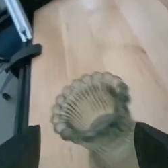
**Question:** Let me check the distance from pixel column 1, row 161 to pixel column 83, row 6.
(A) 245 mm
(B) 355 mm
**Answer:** B

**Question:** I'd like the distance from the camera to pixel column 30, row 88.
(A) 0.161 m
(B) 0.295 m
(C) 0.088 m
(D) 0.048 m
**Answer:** B

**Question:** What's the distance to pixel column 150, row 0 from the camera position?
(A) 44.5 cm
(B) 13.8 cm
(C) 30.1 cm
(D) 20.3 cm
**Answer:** C

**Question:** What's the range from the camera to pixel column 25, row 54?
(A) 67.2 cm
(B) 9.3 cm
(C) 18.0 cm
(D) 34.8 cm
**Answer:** D

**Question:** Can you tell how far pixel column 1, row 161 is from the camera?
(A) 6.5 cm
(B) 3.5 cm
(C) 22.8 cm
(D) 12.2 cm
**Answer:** A

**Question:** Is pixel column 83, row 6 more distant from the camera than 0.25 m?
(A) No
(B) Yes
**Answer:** B

